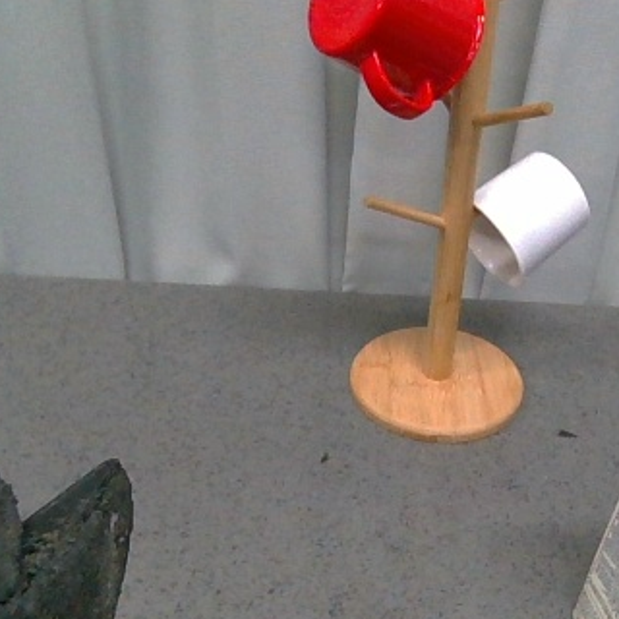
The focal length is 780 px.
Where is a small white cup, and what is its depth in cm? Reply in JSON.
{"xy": [532, 206], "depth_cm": 49.8}
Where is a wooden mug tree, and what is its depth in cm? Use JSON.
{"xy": [438, 383], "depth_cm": 57.0}
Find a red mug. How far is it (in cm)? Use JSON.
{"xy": [399, 16], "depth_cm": 37.9}
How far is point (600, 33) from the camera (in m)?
0.56
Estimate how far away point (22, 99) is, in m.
0.60
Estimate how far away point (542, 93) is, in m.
0.58
